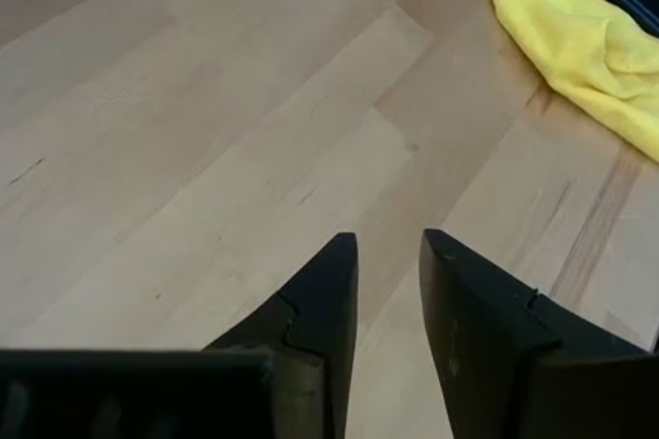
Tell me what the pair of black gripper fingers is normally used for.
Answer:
They are normally used for grasping and holding objects.
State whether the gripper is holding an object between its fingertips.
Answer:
No, there is nothing between the fingertips.
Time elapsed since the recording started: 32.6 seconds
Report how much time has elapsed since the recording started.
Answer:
32.6 seconds
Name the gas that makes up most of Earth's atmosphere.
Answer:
Nitrogen makes up most of Earth's atmosphere.
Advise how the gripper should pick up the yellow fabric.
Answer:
Pinch a raised fold between the fingertips and lift it gently.
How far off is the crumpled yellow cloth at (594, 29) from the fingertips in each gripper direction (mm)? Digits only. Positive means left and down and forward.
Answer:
[-220, -25, 351]
